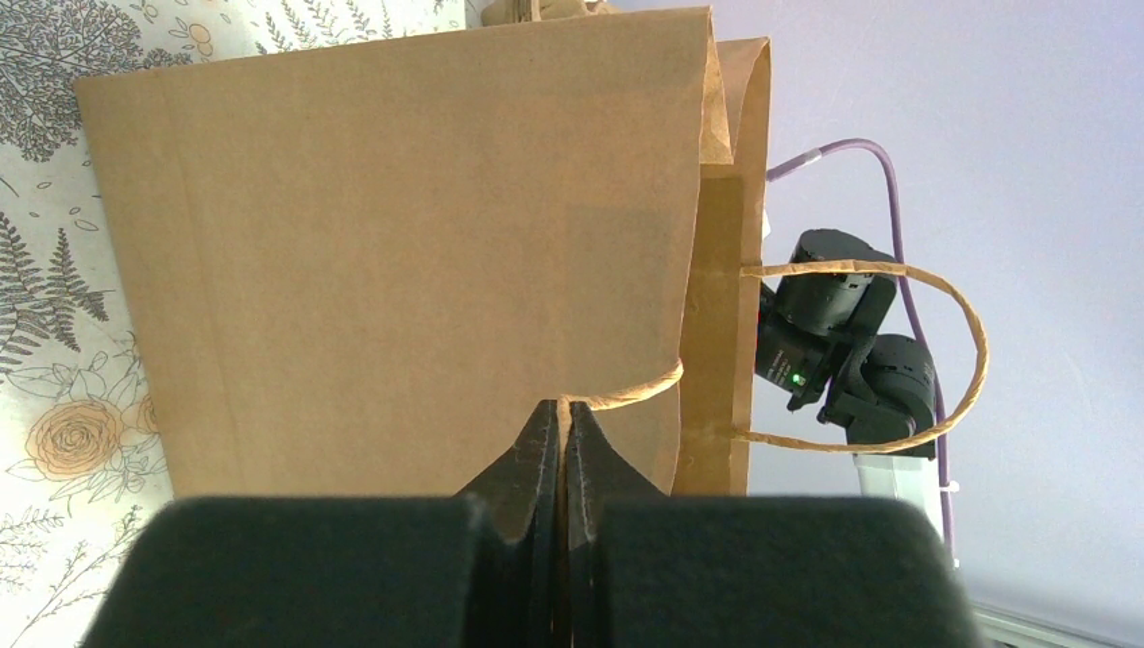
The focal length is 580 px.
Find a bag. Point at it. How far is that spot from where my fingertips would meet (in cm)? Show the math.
Where the fingertips would meet: pixel (566, 403), depth ≈ 14.9 cm
Bag: pixel (402, 242), depth ≈ 20.7 cm
Ahead = object depth − fingertip depth = 20.7 − 14.9 = 5.8 cm
Right of the fingertips ≈ -5.9 cm
Down from the fingertips ≈ -5.0 cm
Total distance = √(ahead² + right² + down²) = √(5.8² + (-5.9)² + (-5.0)²) = 9.7 cm
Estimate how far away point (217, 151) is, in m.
0.242
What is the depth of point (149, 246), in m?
0.282
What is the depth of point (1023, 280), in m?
0.684
